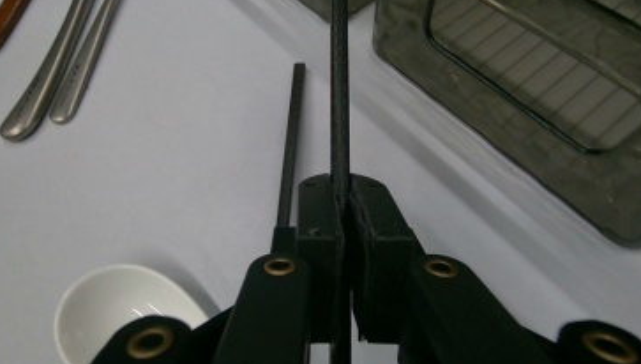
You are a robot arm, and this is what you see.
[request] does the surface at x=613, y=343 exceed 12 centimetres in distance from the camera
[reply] No.
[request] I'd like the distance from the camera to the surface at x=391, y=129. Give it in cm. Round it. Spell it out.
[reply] Eighteen centimetres.
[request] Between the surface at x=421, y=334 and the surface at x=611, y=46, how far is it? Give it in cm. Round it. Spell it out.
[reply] Ten centimetres.
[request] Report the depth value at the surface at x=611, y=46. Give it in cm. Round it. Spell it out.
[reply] Eleven centimetres.
